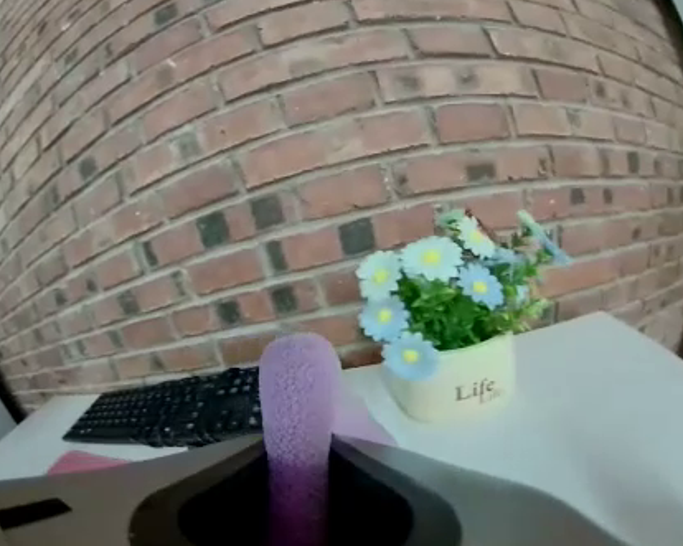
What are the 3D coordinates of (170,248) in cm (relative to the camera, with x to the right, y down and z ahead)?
(-23.8, -4.2, 30.5)

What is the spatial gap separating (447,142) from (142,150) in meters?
0.404

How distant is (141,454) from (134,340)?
0.688ft

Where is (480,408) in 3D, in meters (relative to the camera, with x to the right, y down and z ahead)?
(0.132, 0.118, 0.197)

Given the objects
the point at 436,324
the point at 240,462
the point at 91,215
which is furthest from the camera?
the point at 91,215

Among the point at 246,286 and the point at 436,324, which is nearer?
the point at 436,324

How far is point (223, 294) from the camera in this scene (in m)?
0.324

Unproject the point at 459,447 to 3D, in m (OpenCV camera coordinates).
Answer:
(0.108, 0.145, 0.178)

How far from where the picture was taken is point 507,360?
0.664ft

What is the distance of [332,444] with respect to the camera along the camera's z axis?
0.084 meters

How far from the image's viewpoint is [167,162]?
0.920 ft

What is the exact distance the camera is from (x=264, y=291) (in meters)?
0.326

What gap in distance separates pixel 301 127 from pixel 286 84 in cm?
6.0

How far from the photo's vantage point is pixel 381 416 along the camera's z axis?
23.2 cm

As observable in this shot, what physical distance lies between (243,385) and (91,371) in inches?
15.82

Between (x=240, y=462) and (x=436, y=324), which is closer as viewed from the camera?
(x=240, y=462)

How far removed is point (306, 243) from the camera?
1.036 feet

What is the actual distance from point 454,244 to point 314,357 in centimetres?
11.5

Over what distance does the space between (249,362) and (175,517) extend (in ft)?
1.124

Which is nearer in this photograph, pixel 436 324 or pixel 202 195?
pixel 436 324

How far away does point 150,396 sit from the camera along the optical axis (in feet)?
0.928

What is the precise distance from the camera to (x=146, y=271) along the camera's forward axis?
0.309 meters

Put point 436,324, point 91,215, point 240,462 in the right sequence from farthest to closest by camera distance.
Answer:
1. point 91,215
2. point 436,324
3. point 240,462
